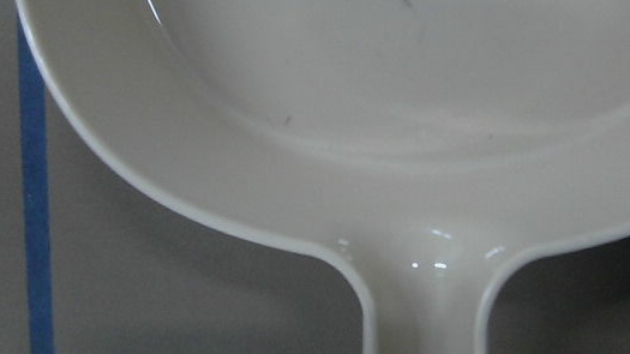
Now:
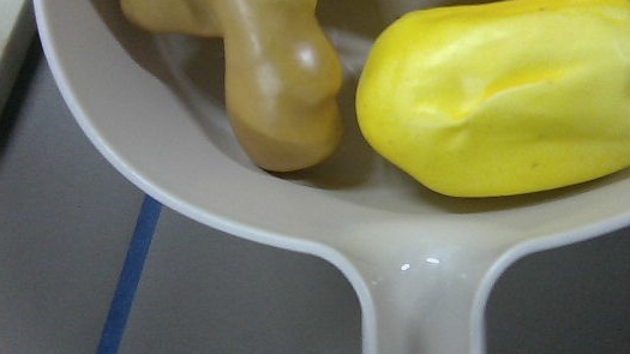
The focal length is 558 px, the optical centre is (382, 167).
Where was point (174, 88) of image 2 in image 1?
out of view
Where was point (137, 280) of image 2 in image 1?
[39, 117]
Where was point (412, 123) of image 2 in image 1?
out of view
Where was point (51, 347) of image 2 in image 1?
out of view
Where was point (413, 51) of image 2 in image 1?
out of view
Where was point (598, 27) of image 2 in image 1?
out of view
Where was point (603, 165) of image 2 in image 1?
out of view
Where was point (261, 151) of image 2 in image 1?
out of view
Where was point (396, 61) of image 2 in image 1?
out of view
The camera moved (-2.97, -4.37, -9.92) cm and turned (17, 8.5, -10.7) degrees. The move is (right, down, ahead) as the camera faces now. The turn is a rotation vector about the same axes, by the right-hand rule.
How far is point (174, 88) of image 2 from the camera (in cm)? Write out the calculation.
Match in image 1: out of view, so can't triangulate
Depth ≈ 18.7 cm
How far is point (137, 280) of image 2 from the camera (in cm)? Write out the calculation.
Match in image 1: (39, 117)
Lens distortion: small
Corrected for the turn = (39, 117) rotated by (-17, -8.5, 10.7) degrees = (-86, 208)
Disparity in x = -86 - 137 = -223 px
Pixels from centre = -86 - 382 = -468 px
Depth = (focal length × move right - pixels from centre × move ahead) / disparity = (558 × (-2.97) - (-468) × (-9.92)) / (-223) = (-1657.26 - 4642.56) / (-223) = -6299.82 / (-223) = 28.3 cm
